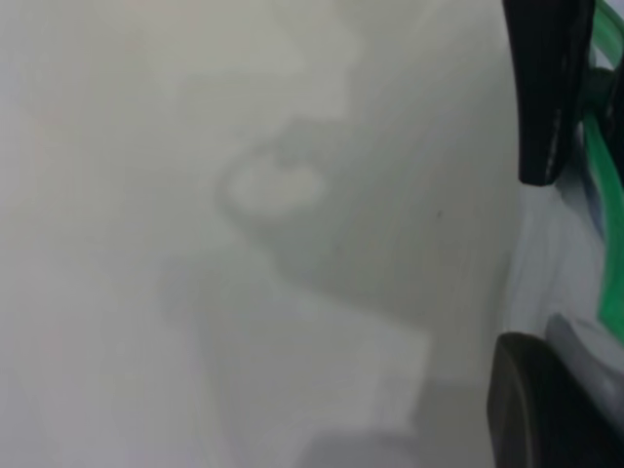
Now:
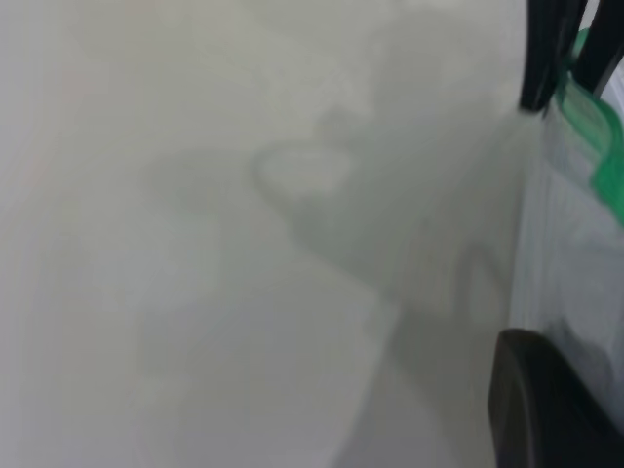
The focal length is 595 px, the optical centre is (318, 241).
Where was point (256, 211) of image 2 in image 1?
[229, 263]
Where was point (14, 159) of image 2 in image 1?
out of view
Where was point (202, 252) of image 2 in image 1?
[177, 326]
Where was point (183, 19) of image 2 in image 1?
[106, 41]
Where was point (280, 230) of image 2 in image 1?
[259, 281]
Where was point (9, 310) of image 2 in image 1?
out of view
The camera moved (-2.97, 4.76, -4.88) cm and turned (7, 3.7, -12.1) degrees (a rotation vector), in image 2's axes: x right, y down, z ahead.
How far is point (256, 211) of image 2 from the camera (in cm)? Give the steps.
Match in image 1: (229, 263)
Lens distortion: small
Without the rotation = (229, 263) rotated by (-7, -3.7, 12.1) degrees = (178, 313)
Parallax in y = 313 - 211 = 102 px
Pixels from centre = 313 - 241 = 72 px
Depth = (focal length * move down - pixels from centre * move ahead) / parallax = (595 * 4.76 - 72 * (-4.88)) / 102 = (2832.2 - (-351.36)) / 102 = 3183.56 / 102 = 31.2 cm
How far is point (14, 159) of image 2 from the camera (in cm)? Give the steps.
Match in image 1: out of view, so can't triangulate
Depth by eye: about 32.6 cm
